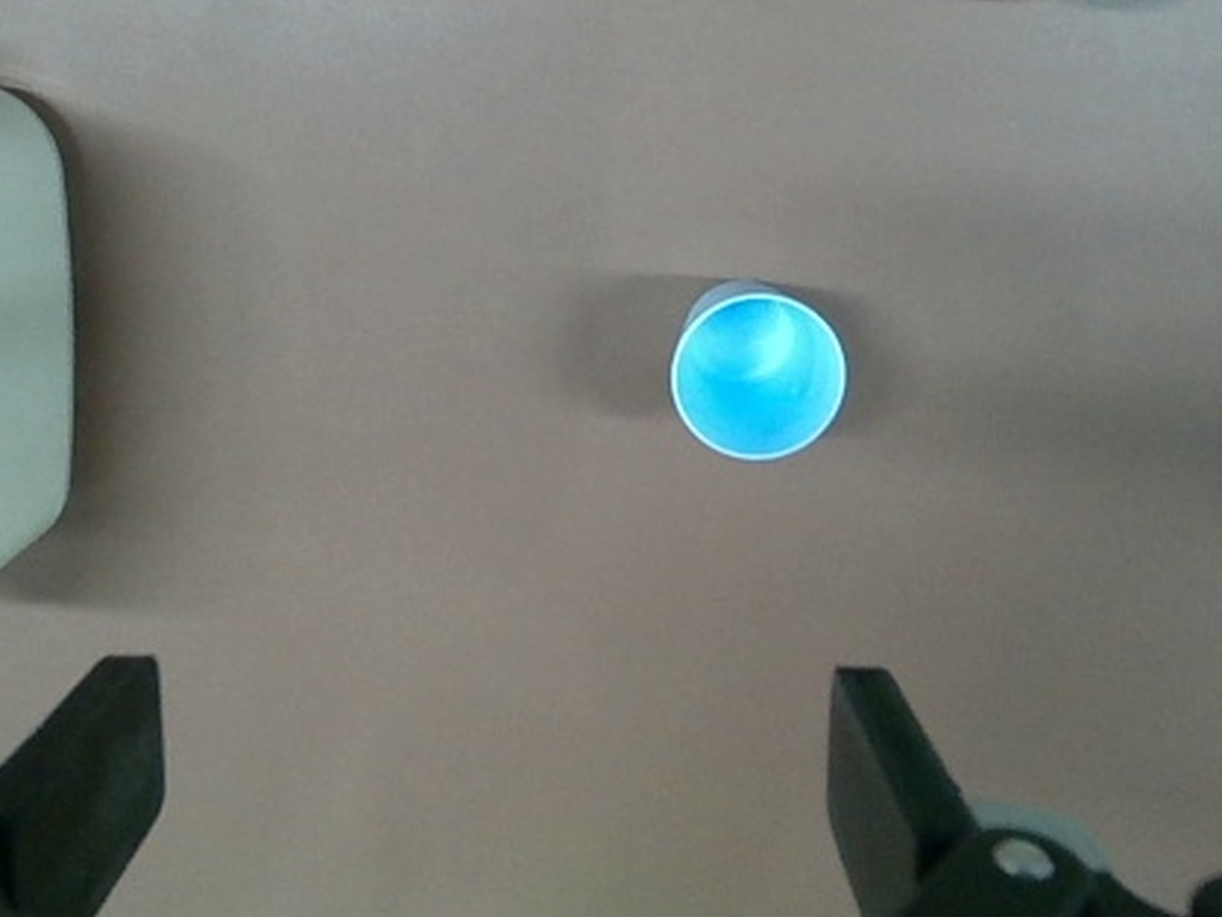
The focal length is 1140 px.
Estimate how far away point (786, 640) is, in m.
0.626
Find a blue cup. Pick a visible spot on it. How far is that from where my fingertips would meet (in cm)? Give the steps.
Where the fingertips would meet: pixel (497, 729), depth: about 16.4 cm
Blue cup: pixel (757, 367), depth: about 58.6 cm
Forward = object depth - fingertip depth = 58.6 - 16.4 = 42.2 cm
Right of the fingertips: about 10.7 cm
Down from the fingertips: about -2.7 cm
Straight-line distance = sqrt(forward^2 + right^2 + down^2) = sqrt(42.2^2 + 10.7^2 + (-2.7)^2) = 43.6 cm
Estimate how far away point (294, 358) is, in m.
0.605
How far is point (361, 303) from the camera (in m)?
0.596
